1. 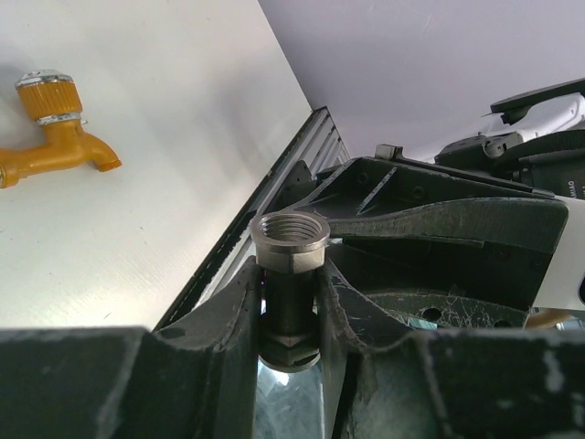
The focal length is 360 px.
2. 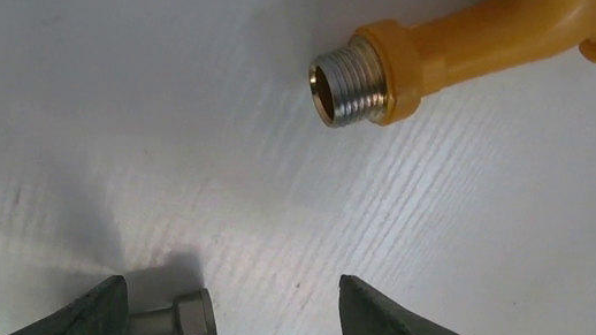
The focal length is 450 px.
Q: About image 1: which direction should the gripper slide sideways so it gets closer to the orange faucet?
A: Left
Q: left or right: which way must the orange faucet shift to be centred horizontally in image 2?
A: Left
